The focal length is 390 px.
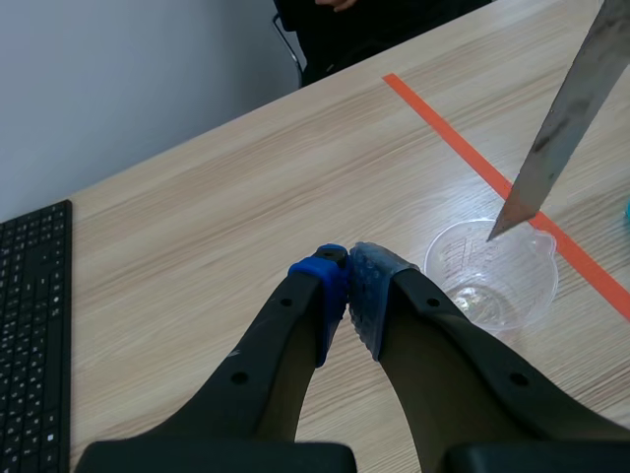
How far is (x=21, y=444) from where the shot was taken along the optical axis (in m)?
0.371

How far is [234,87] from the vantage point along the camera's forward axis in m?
1.017

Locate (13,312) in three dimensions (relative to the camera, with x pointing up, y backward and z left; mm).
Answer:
(-84, -466, 372)

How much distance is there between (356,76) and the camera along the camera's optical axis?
2.005 ft

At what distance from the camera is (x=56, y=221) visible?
0.556 metres

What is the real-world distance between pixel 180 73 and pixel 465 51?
605 millimetres

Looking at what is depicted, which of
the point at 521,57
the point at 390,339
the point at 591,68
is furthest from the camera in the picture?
the point at 521,57

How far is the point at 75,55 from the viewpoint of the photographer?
0.653 metres

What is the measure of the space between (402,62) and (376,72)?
4.3cm

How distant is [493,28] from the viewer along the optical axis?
23.75 inches

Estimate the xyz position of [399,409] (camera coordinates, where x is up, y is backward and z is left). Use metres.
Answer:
(-0.141, -0.328, -0.069)

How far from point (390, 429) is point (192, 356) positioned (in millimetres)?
210

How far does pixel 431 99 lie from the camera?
0.542m

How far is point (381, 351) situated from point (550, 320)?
0.322m

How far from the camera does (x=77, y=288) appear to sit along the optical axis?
490 millimetres

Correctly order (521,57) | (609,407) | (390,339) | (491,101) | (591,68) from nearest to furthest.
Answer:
(390,339) < (591,68) < (609,407) < (491,101) < (521,57)

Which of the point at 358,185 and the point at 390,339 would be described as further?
the point at 358,185

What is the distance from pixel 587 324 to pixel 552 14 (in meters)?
0.513

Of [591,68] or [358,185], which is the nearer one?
[591,68]

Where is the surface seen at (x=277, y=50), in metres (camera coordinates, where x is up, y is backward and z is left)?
(0.530, -1.054, 0.113)

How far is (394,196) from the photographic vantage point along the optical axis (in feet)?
1.505

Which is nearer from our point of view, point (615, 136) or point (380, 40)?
point (615, 136)

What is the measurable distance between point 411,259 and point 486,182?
13.2 centimetres
